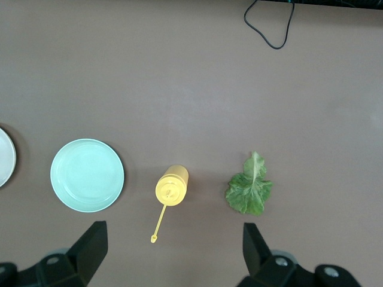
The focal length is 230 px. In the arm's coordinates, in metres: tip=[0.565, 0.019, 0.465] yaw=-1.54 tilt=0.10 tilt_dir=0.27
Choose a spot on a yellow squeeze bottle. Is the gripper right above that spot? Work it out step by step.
Yellow squeeze bottle: at (172, 185)
Spot straight below the gripper: (191, 163)
Error right in the picture: about -0.036 m
Error up in the picture: about -0.027 m
Picture right, in the arm's axes = (cos(yaw), sin(yaw)) = (cos(-1.54), sin(-1.54)) = (0.031, -1.000)
Picture up, in the arm's axes = (-sin(yaw), cos(yaw)) = (1.000, 0.031)
Move = error right * picture right + error up * picture up = -0.036 * (0.031, -1.000) + (-0.027) * (1.000, 0.031) = (-0.028, 0.035) m
Goal = tip + move = (0.565, 0.019) + (-0.028, 0.035) = (0.537, 0.054) m
Distance to move = sqrt((-0.028)^2 + 0.035^2) = 0.045 m
Lined up (within 0.02 m)? 0.045 >= 0.02, so no
